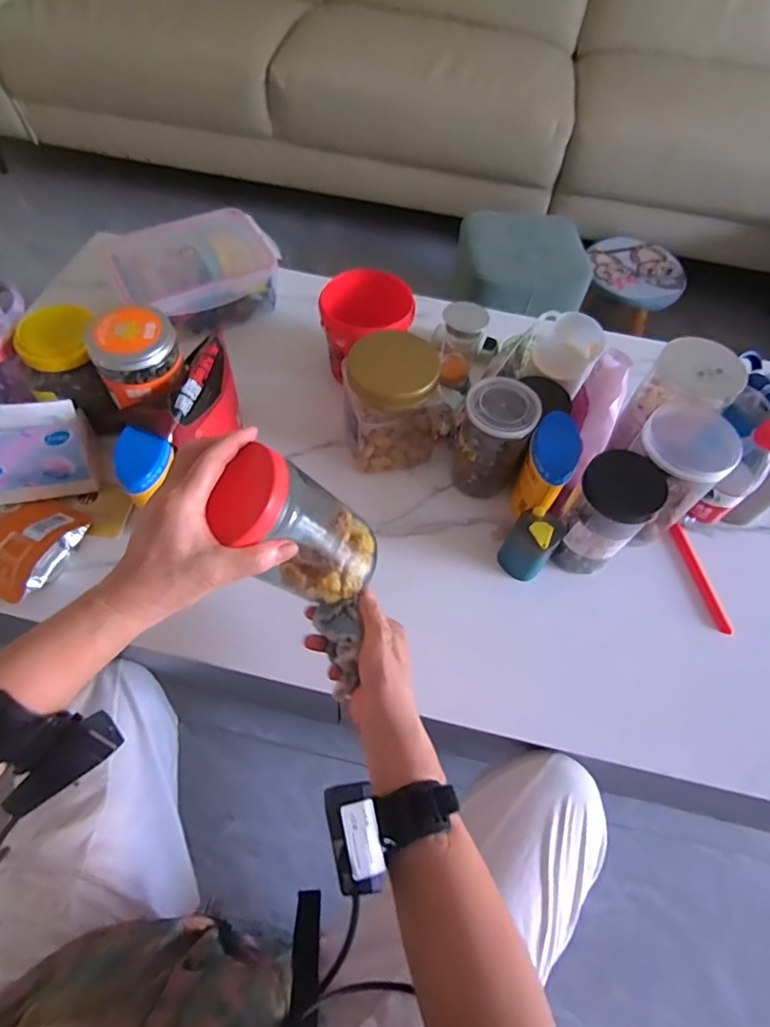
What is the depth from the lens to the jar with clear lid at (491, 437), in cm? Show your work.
Edges: (517, 380), (466, 495)
Physical size across the view ≈ 16.1 cm
Apparent size = √((517 − 466)² + (495 − 380)²) = 126 px
Focal length ≈ 520 px
Distance from the camera = focal length × physical size ÷ apparent size = 520 × 16.1 ÷ 126 = 66.4 cm
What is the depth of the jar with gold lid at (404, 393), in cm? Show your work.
Edges: (397, 330), (397, 470)
Physical size across the view ≈ 18.3 cm
Apparent size = 470 − 330 = 140 px
Distance from the camera = focal length × physical size ÷ apparent size = 520 × 18.3 ÷ 140 = 68.0 cm
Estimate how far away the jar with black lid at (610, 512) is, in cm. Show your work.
Edges: (634, 452), (587, 574)
Physical size across the view ≈ 15.4 cm
Apparent size = √((634 − 587)² + (574 − 452)²) = 131 px
Distance from the camera = focal length × physical size ÷ apparent size = 520 × 15.4 ÷ 131 = 61.1 cm
